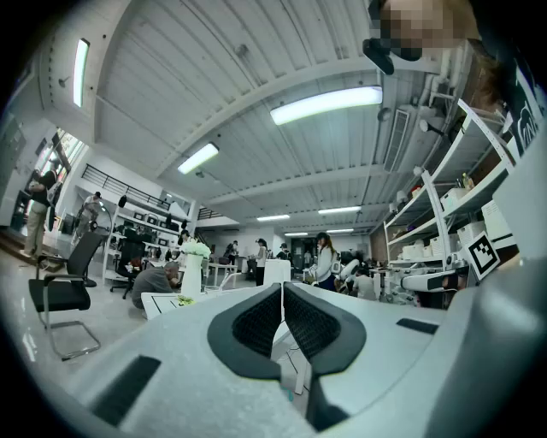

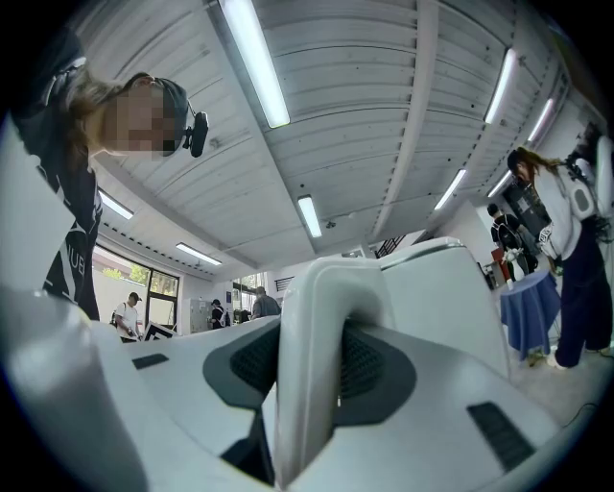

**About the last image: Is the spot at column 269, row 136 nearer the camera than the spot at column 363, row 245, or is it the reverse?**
The spot at column 269, row 136

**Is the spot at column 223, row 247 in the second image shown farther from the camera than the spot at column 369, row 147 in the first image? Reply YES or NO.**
YES

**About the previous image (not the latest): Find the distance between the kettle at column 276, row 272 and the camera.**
62 cm

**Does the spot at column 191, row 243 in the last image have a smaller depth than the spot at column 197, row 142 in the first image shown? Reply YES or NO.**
NO

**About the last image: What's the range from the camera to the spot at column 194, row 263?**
368 cm

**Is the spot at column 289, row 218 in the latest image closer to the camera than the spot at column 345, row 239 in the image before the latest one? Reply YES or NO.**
YES

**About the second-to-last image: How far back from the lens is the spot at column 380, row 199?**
338 cm

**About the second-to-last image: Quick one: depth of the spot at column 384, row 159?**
194 cm

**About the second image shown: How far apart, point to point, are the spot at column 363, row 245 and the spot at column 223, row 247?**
359 cm

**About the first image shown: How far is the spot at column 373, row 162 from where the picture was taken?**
207 cm

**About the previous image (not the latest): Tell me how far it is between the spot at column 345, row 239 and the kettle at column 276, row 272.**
562 cm

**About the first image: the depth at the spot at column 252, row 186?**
330 cm

